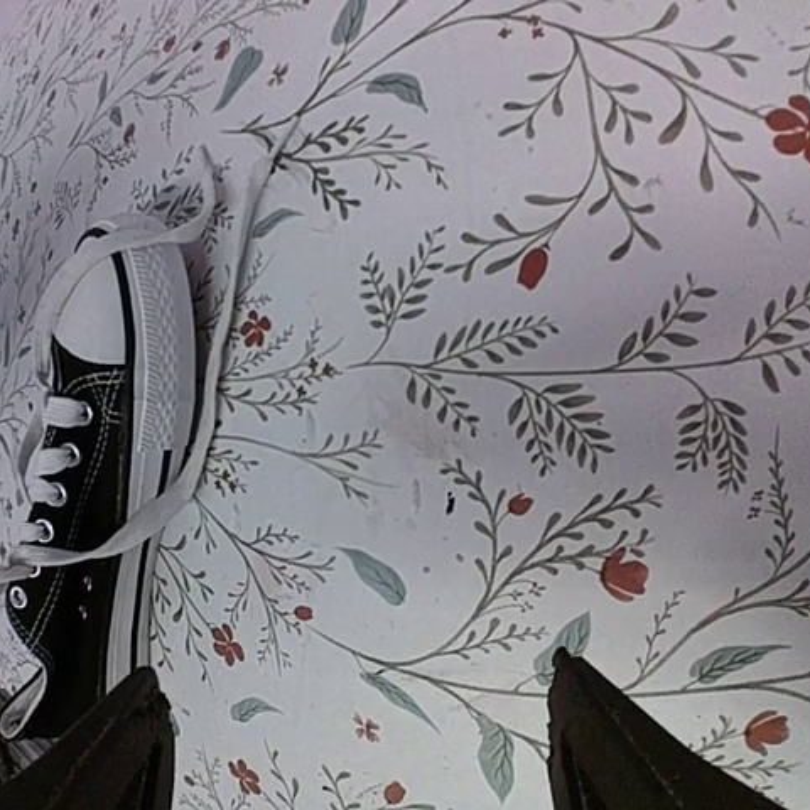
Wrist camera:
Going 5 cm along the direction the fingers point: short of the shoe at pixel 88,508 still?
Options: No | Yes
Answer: Yes
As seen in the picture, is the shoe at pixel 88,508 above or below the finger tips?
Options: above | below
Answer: above
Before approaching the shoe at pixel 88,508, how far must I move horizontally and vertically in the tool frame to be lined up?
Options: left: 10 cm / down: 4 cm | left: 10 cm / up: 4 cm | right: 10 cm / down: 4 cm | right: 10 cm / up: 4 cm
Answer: left: 10 cm / down: 4 cm
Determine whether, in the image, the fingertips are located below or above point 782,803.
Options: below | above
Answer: above
